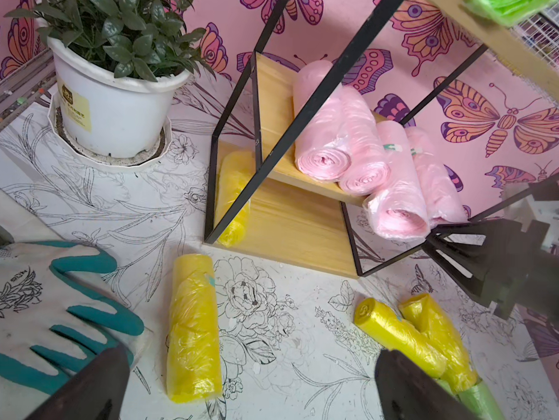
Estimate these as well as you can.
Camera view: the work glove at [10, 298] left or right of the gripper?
Left.

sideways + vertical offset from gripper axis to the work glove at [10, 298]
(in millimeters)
Left: 219mm / down: 95mm.

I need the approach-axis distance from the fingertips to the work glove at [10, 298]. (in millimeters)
127mm.

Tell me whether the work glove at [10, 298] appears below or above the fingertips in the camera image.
Above.

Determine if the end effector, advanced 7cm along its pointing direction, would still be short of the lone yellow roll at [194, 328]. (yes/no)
Yes.

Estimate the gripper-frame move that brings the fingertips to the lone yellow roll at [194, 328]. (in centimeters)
Left: 6.1cm / down: 14.8cm / forward: 14.2cm.

